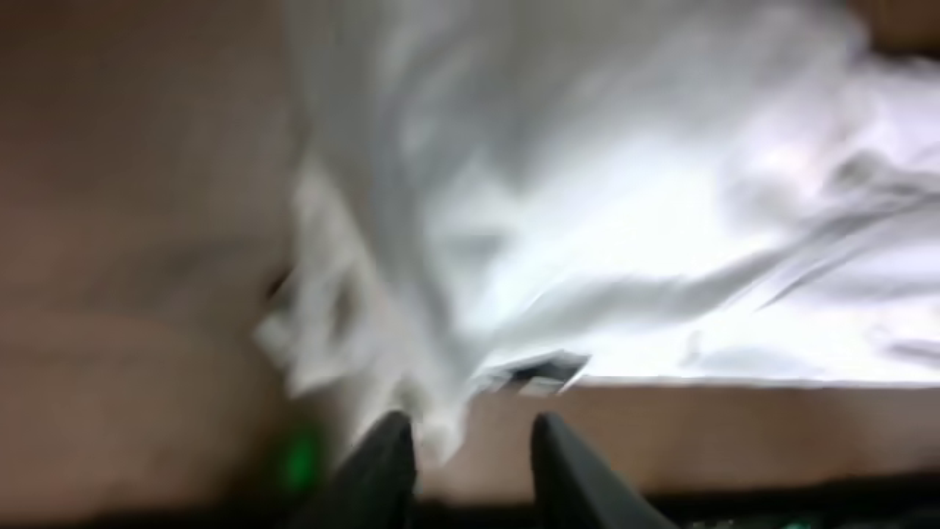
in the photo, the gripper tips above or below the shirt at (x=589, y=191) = below
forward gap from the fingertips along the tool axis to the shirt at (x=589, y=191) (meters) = 0.11
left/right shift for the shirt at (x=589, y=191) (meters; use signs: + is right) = 0.05
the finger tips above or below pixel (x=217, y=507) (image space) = above
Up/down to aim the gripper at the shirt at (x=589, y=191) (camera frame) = up
